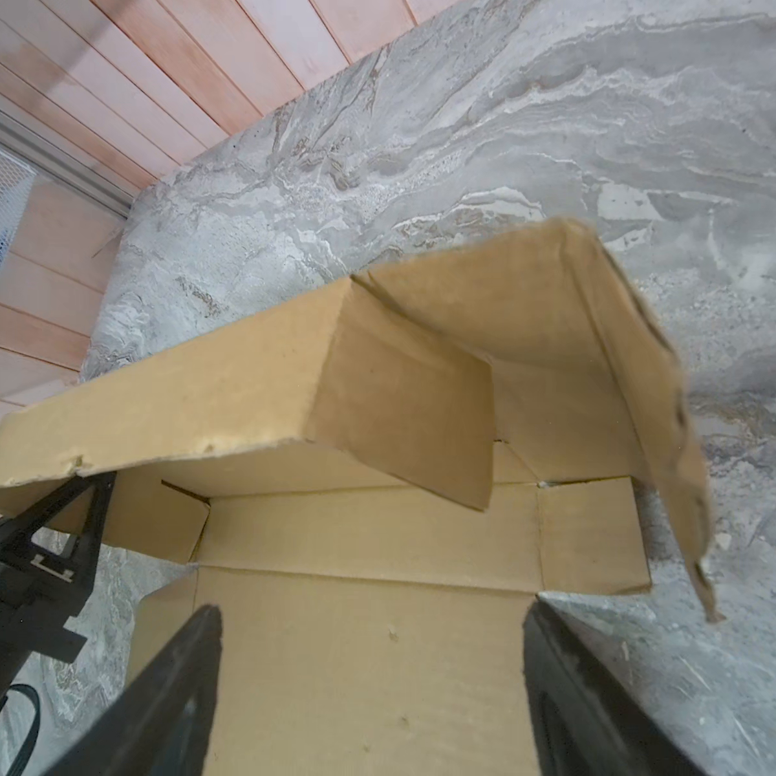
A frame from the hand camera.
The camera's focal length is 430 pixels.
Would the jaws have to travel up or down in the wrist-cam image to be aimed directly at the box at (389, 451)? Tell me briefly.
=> The answer is up.
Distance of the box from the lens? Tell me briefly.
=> Approximately 10 cm.
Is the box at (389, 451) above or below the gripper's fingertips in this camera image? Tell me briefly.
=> The box at (389, 451) appears above the gripper's fingertips in the camera image.
